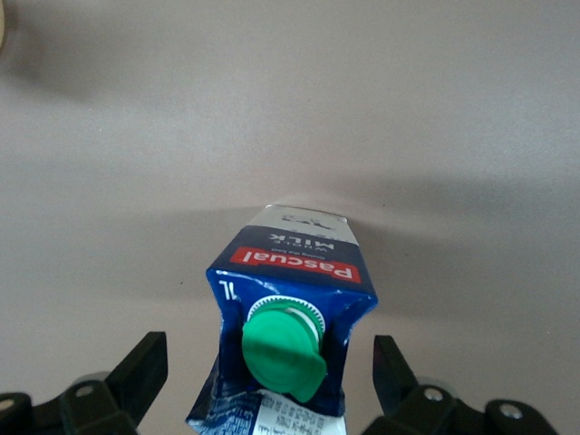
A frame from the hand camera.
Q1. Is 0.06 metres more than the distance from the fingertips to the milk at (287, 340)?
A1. yes

